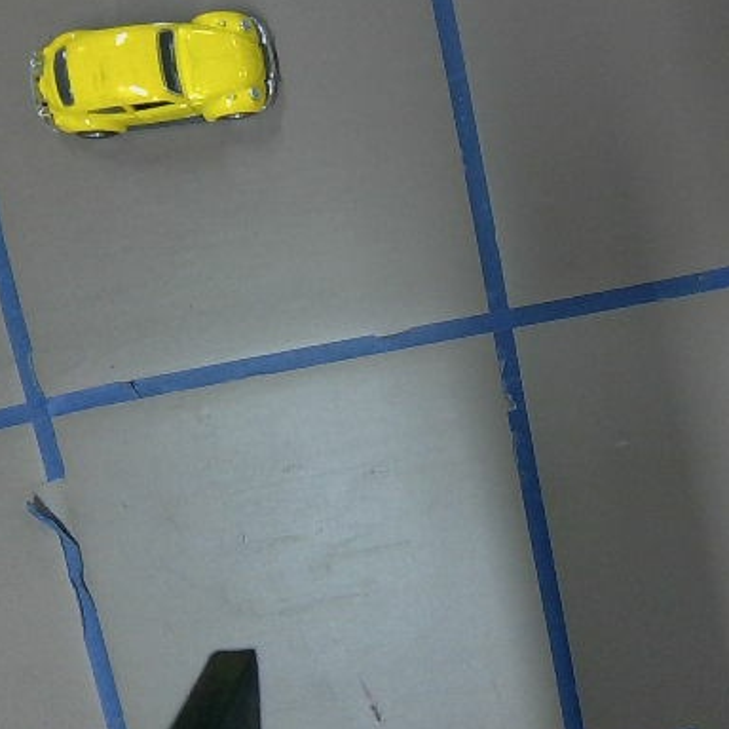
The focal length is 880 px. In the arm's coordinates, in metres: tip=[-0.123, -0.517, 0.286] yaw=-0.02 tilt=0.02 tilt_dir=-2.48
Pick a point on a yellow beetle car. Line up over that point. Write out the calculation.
Yellow beetle car: pixel (109, 82)
Where the gripper would land: (485, 402)
Gap right in the image ≈ -0.173 m
Gap up in the image ≈ 0.157 m
Image right, in the arm's axes = (cos(yaw), sin(yaw)) = (cos(-0.02), sin(-0.02)) = (1.000, -0.020)
Image up, in the arm's axes = (-sin(yaw), cos(yaw)) = (0.020, 1.000)
Move = gap right × image right + gap up × image up = -0.173 × (1.000, -0.020) + 0.157 × (0.020, 1.000) = (-0.170, 0.160) m
Goal = tip + move = (-0.123, -0.517) + (-0.170, 0.160) = (-0.293, -0.357) m
Length of the move = √((-0.170)² + 0.160²) = 0.233 m
Already lined up (within 0.02 m)? 0.233 ≥ 0.02, so no
